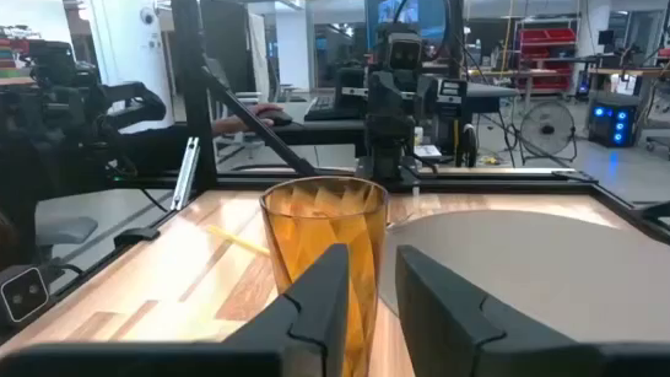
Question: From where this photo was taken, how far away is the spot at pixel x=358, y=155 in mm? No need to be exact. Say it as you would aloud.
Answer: one thousand seventy-six millimetres

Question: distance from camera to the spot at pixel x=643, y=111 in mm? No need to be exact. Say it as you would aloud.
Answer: four thousand three hundred twenty-one millimetres

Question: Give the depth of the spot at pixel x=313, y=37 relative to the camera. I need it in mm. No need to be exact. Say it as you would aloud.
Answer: four thousand seven hundred thirty-three millimetres

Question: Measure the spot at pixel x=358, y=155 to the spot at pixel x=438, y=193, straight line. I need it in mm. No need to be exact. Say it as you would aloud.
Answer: three hundred eighty-three millimetres

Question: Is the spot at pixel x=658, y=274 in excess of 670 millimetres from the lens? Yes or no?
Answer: no

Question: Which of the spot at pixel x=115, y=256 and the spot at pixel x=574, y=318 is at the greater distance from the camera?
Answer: the spot at pixel x=115, y=256

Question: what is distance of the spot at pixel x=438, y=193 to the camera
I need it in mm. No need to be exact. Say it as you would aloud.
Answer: seven hundred twenty-seven millimetres

